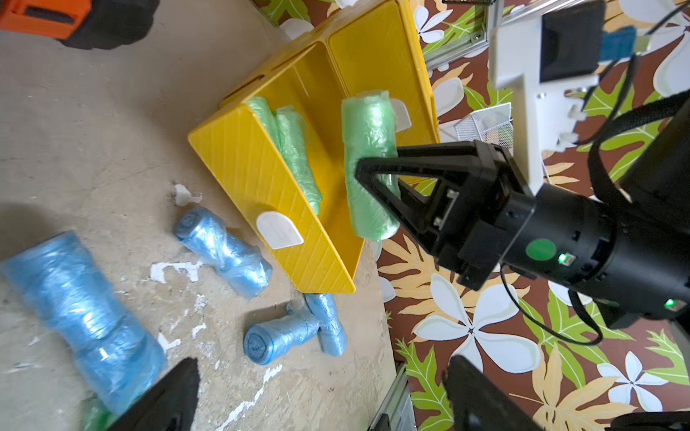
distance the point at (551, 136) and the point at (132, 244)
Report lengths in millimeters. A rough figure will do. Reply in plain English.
My estimate is 300 mm.

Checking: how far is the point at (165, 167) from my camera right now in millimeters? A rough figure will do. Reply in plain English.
The camera is 253 mm from the point at (165, 167).

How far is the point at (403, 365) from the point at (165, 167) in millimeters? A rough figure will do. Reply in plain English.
Approximately 741 mm.

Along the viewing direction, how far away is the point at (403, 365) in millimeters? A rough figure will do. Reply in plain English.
Somewhere near 769 mm.

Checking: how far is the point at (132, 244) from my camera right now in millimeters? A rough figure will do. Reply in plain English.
Depth: 214 mm.

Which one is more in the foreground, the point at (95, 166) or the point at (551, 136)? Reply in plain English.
It's the point at (551, 136).

